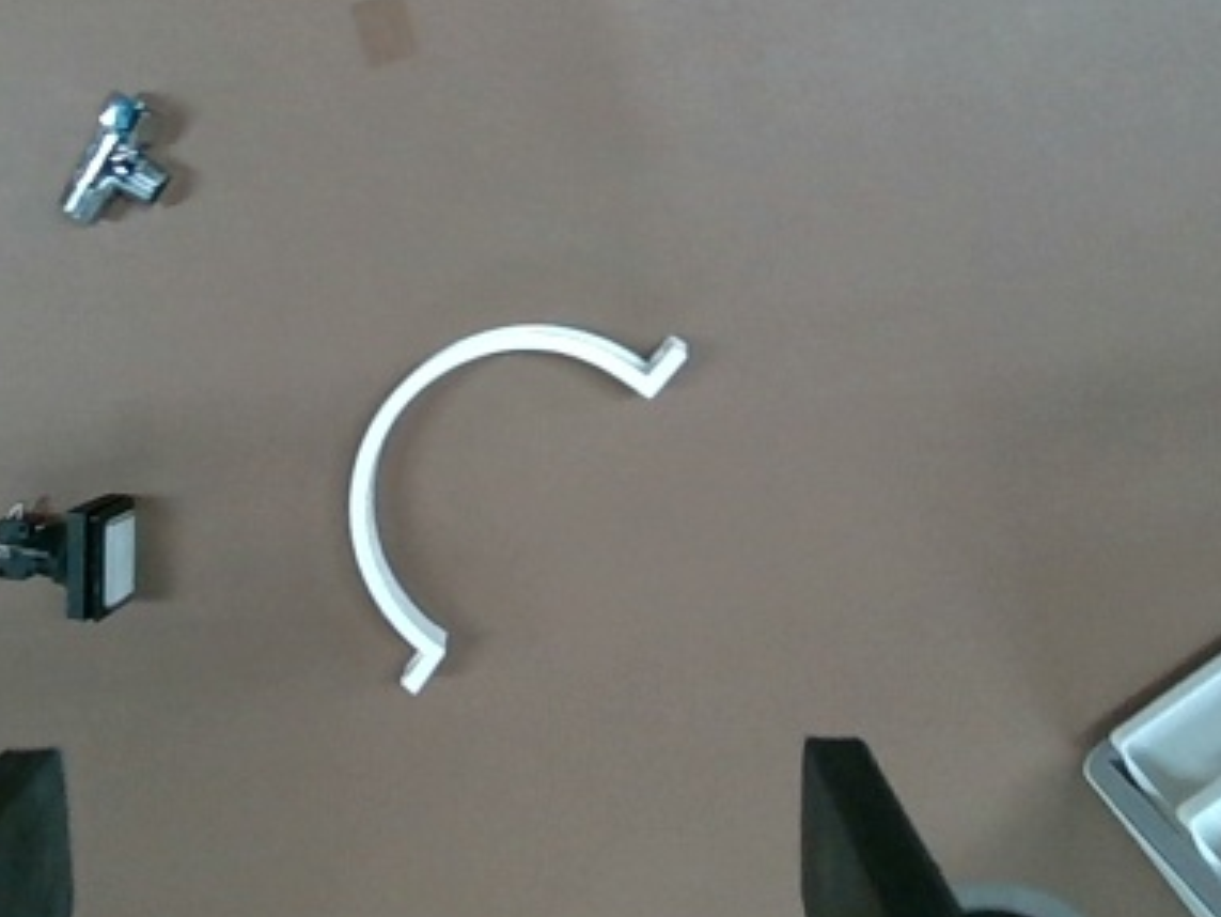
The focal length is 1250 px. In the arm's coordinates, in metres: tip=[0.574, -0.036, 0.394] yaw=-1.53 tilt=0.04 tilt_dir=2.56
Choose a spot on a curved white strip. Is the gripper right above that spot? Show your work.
Curved white strip: at (597, 351)
Spot straight below the gripper: (515, 337)
Offset right in the picture ≈ 0.036 m
Offset up in the picture ≈ -0.004 m
Picture right, in the arm's axes = (cos(yaw), sin(yaw)) = (cos(-1.53), sin(-1.53)) = (0.041, -0.999)
Picture up, in the arm's axes = (-sin(yaw), cos(yaw)) = (0.999, 0.041)
Move = offset right × picture right + offset up × picture up = 0.036 × (0.041, -0.999) + (-0.004) × (0.999, 0.041) = (-0.003, -0.036) m
New position = tip + move = (0.574, -0.036) + (-0.003, -0.036) = (0.571, -0.072) m
Length of the move = √((-0.003)² + (-0.036)²) = 0.036 m
Lined up (within 0.02 m)? 0.036 ≥ 0.02, so no
